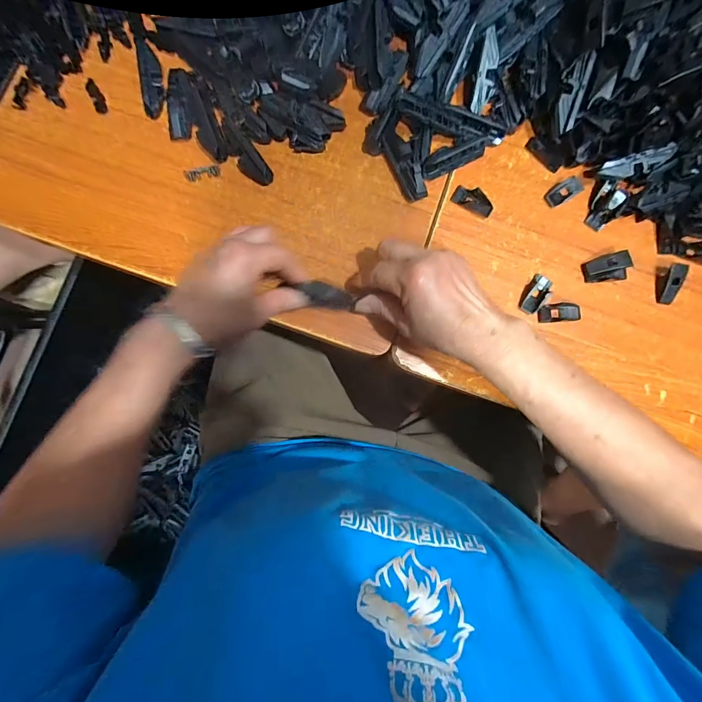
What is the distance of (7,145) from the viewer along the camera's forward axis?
1.250 ft

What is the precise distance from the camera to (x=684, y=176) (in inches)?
14.36

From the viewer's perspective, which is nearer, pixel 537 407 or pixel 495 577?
pixel 495 577

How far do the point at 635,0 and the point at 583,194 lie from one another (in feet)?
0.51

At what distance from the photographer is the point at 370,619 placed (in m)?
0.18

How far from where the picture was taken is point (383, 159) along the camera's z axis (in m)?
0.38

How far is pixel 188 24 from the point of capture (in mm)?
373

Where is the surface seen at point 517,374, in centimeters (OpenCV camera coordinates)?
(12.6, 1.8, 27.8)

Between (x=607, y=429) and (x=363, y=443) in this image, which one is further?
(x=363, y=443)

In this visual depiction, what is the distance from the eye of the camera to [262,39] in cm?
35.0

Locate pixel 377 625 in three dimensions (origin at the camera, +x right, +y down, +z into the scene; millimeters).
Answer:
(13, 135, 180)

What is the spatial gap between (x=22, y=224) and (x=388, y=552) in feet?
1.51

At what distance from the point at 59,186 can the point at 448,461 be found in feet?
1.71

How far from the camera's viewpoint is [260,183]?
375 millimetres

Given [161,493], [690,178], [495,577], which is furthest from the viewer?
[161,493]

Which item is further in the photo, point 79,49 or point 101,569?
point 79,49

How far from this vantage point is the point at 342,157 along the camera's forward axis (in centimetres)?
38.4

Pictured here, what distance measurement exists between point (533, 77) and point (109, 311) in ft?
2.52

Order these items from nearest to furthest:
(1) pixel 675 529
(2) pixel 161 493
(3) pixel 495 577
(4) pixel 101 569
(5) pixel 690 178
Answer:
(3) pixel 495 577
(1) pixel 675 529
(4) pixel 101 569
(5) pixel 690 178
(2) pixel 161 493

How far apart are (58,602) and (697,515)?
423 millimetres

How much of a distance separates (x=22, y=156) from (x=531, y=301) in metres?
0.55

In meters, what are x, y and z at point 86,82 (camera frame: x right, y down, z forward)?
(-0.274, -0.279, 0.380)

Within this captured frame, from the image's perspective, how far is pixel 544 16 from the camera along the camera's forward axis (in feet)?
1.16
